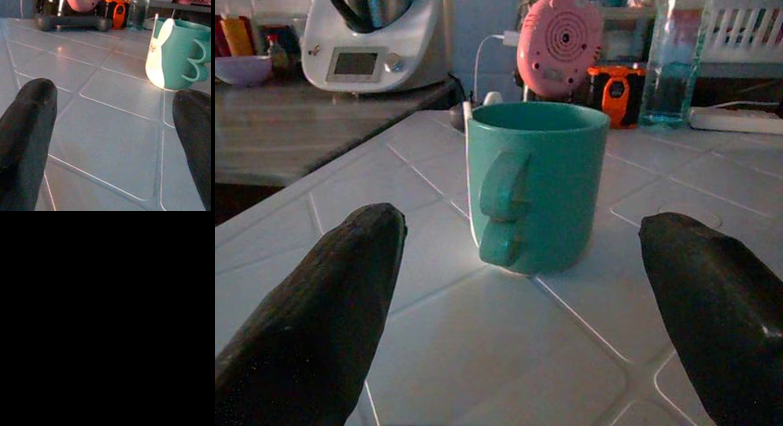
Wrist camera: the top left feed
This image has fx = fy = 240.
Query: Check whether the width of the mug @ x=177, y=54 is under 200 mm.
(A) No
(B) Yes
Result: (B) Yes
